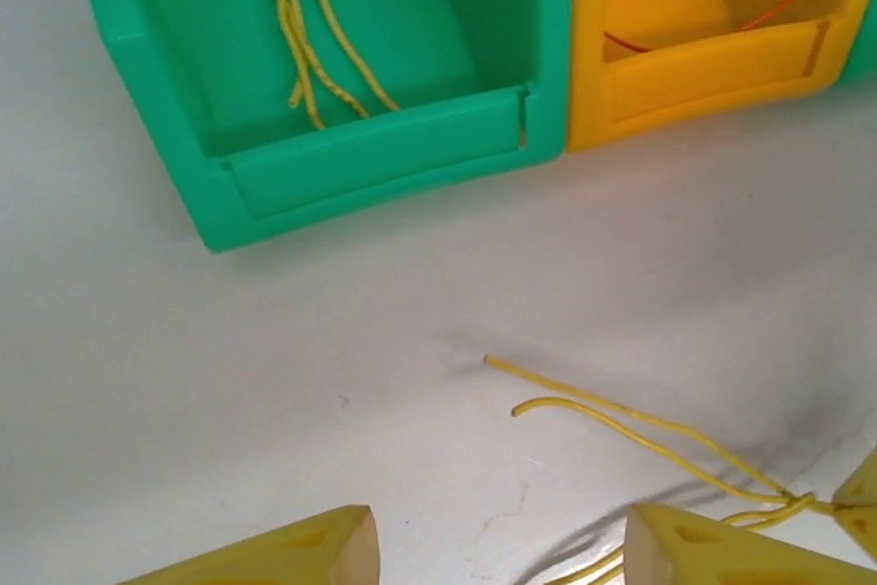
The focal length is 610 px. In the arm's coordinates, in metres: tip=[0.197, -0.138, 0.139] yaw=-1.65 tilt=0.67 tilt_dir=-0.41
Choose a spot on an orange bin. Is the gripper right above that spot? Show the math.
Orange bin: pixel (708, 67)
Where the gripper would land: (412, 473)
Error right in the image ≈ 0.097 m
Error up in the image ≈ 0.138 m
Image right, in the arm's axes = (cos(yaw), sin(yaw)) = (cos(-1.65), sin(-1.65)) = (-0.079, -0.997)
Image up, in the arm's axes = (-sin(yaw), cos(yaw)) = (0.997, -0.079)
Move = error right × image right + error up × image up = 0.097 × (-0.079, -0.997) + 0.138 × (0.997, -0.079) = (0.130, -0.108) m
Goal = tip + move = (0.197, -0.138) + (0.130, -0.108) = (0.327, -0.246) m
Distance to move = √(0.130² + (-0.108)²) = 0.169 m
Lined up (within 0.02 m)? 0.169 ≥ 0.02, so no
